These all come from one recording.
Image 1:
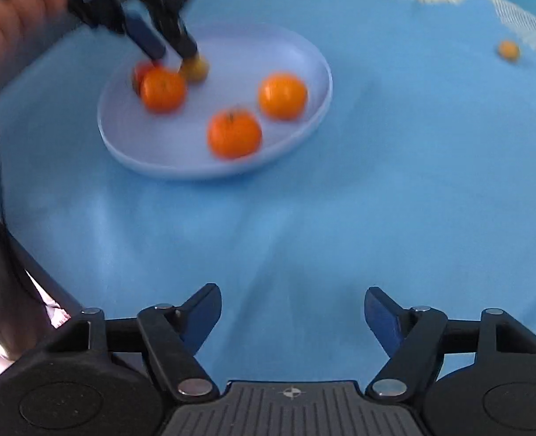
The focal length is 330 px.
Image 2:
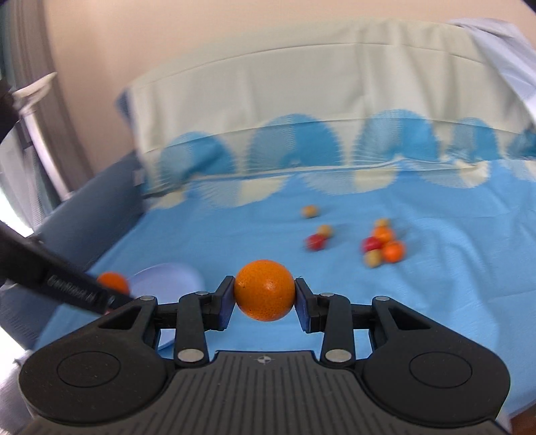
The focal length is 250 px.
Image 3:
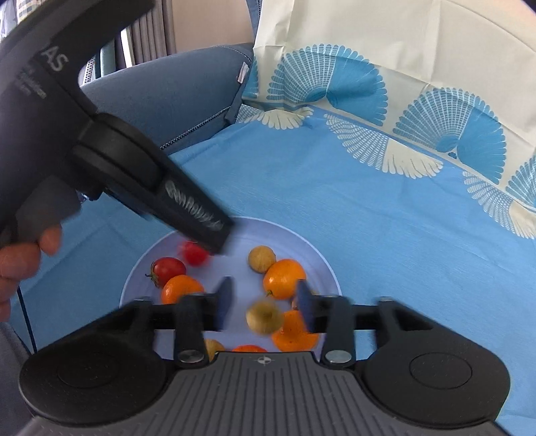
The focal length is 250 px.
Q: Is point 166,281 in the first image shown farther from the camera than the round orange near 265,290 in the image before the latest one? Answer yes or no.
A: Yes.
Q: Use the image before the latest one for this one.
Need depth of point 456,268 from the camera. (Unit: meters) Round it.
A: 0.31
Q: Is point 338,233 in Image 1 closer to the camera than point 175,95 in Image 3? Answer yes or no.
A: Yes.
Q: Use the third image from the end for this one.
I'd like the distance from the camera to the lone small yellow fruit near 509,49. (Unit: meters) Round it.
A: 0.28
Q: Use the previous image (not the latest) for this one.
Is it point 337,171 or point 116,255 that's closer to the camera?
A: point 116,255
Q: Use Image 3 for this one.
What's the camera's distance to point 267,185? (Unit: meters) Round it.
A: 0.34
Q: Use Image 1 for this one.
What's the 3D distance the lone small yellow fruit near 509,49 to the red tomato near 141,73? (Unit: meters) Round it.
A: 0.41
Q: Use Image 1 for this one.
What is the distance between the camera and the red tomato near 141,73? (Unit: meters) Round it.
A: 0.26
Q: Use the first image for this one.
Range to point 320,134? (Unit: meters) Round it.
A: 0.25
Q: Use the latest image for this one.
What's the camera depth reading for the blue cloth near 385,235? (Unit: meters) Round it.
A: 0.29
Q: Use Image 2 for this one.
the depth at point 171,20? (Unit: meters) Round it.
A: 0.62
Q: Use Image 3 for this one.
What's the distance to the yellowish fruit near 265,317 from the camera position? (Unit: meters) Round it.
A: 0.13
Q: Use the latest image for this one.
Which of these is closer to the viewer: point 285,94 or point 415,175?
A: point 415,175
